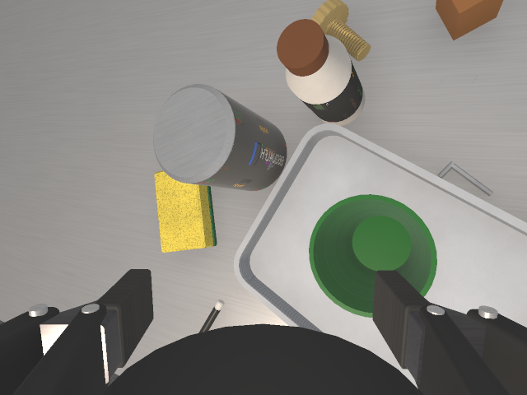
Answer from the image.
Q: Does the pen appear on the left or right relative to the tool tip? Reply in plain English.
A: To grasp the pen, the jaws have to slide left.
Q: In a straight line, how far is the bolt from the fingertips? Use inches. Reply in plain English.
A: The gap from the gripper tips to the bolt is around 9.7 in.
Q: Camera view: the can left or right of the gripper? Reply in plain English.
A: To grasp the can, the jaws have to slide left.
